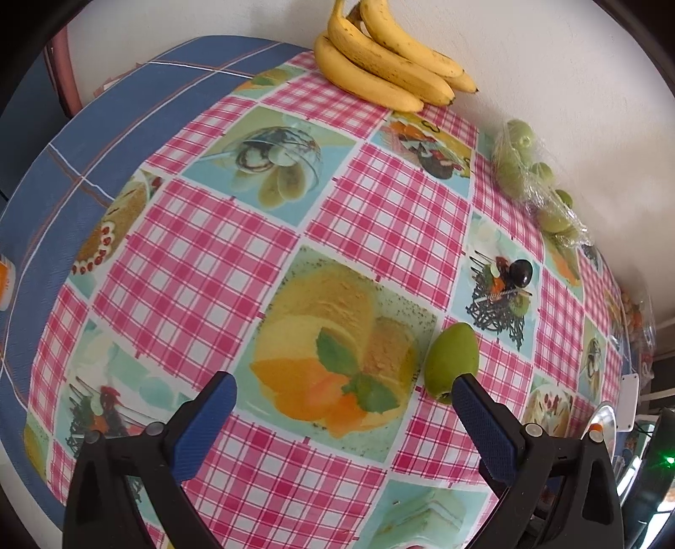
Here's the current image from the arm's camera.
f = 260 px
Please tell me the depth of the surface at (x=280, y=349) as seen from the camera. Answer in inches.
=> 6.2in from the camera.
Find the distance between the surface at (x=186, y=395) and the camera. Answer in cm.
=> It's roughly 13.3cm from the lens.
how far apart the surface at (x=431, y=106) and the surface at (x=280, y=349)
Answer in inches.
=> Just about 15.0in.
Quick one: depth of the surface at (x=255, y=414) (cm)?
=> The depth is 14.2cm.
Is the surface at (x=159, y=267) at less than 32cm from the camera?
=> yes
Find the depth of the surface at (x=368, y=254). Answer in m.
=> The camera is 0.190m from the surface at (x=368, y=254).
